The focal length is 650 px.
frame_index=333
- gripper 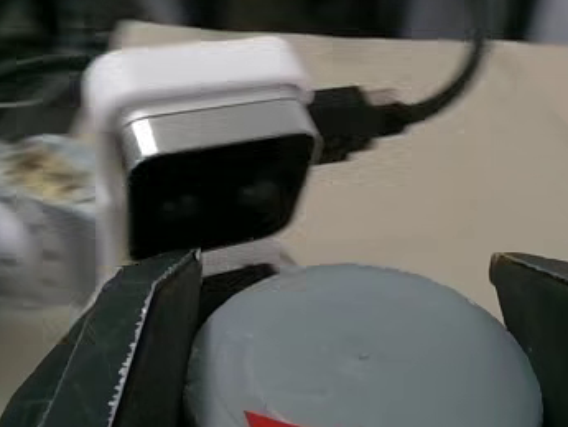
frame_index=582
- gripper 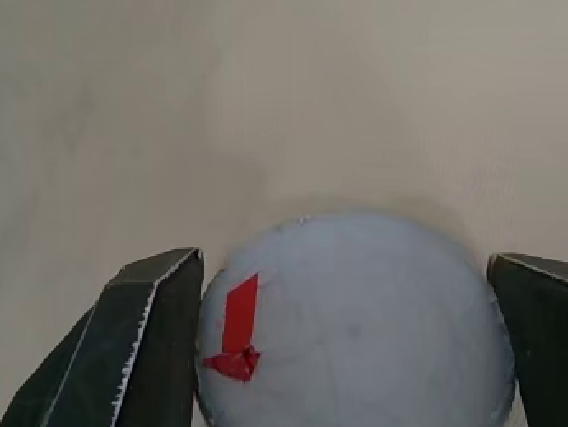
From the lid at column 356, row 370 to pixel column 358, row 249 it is 18 millimetres.
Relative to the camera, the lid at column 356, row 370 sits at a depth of 86 millimetres.
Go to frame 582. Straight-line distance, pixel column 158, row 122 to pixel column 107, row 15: 34 millimetres.
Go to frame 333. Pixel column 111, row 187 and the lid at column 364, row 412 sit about 80 millimetres from each other.
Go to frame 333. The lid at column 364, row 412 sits 76 millimetres from the camera.
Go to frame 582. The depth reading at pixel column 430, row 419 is 83 millimetres.
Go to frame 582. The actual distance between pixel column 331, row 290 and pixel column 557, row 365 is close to 31 millimetres.
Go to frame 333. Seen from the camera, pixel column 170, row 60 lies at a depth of 125 millimetres.
